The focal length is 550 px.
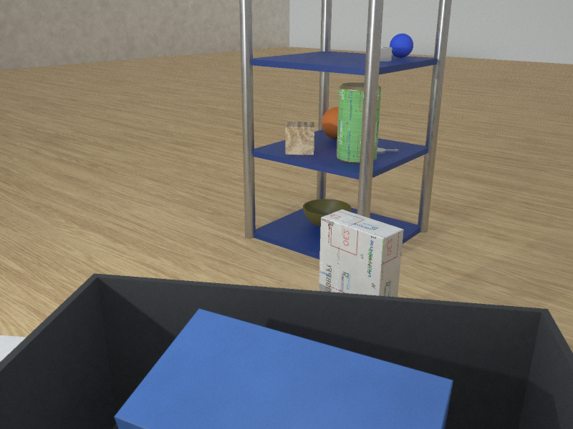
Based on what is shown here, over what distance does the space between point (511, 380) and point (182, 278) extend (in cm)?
53.2

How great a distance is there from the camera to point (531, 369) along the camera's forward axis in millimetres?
463

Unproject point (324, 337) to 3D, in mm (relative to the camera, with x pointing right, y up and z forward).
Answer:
(34, -110, 487)

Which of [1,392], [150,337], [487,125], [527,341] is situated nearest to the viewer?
[1,392]

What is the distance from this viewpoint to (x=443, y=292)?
824 mm

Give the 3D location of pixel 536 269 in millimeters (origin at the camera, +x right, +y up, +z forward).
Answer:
(411, -91, 898)

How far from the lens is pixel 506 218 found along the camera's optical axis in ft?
3.661

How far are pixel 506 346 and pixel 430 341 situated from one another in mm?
63

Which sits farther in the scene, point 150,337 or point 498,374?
point 150,337

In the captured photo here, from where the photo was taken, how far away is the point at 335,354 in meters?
0.398

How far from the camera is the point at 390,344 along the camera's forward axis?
47.9 cm

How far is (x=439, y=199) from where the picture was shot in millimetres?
1226

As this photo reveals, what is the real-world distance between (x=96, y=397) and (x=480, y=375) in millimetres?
351

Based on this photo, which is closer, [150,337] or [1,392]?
[1,392]

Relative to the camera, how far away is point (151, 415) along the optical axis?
364 mm

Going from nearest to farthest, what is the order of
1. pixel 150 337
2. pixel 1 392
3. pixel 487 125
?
pixel 1 392, pixel 150 337, pixel 487 125

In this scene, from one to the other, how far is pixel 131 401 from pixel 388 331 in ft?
0.725

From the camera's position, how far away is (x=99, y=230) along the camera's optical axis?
3.429 ft

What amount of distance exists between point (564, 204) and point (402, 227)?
41.7 cm

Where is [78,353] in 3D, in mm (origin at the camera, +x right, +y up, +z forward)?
(-181, -121, 475)

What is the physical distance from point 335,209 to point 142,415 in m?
0.755

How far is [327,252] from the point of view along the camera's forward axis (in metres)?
0.628

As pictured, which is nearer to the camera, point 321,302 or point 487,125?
point 321,302
